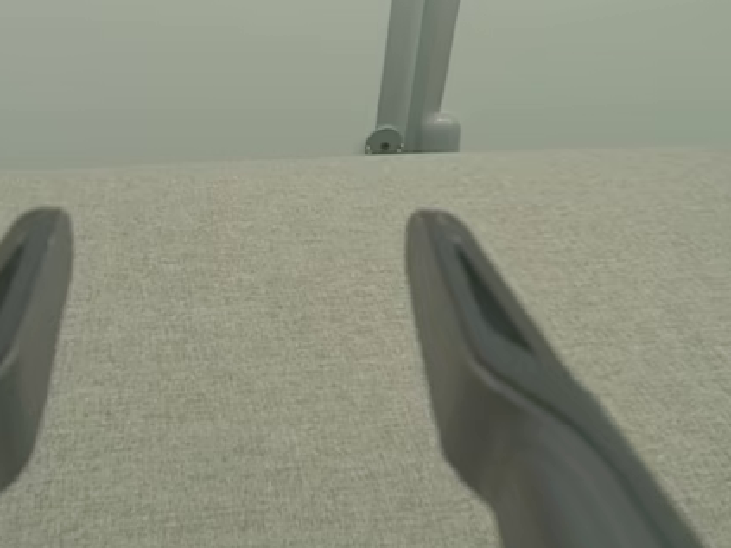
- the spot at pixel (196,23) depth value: 68.4 centimeters
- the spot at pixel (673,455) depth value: 31.1 centimeters
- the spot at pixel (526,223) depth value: 42.9 centimeters
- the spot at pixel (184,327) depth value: 33.0 centimeters
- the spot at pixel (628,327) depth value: 36.6 centimeters
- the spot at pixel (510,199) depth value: 44.9 centimeters
